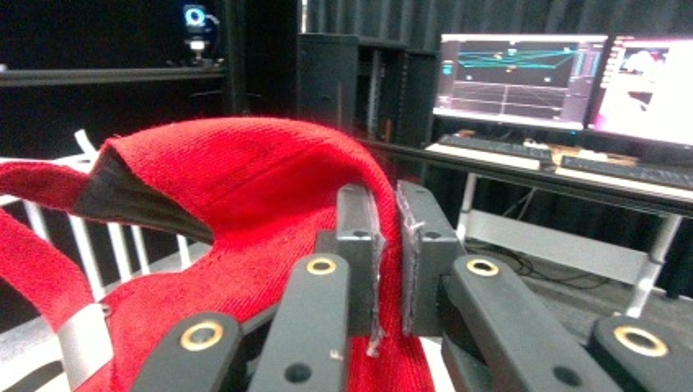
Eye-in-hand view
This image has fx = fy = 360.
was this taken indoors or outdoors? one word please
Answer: indoors
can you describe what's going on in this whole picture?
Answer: a dark grey gripper is pinching a piece of red fabric up close, with a white rack-like thing behind it on the left. on the right there's a desk with two lit monitors and keyboards. dark curtains hang in the background, and a small device with a glowing blue ring sits up on the left.
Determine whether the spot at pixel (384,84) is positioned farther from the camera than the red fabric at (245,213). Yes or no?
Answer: yes
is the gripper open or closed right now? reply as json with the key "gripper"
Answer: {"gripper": "closed"}
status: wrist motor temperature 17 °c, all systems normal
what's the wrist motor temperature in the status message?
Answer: the wrist motor temperature is 17 °c.
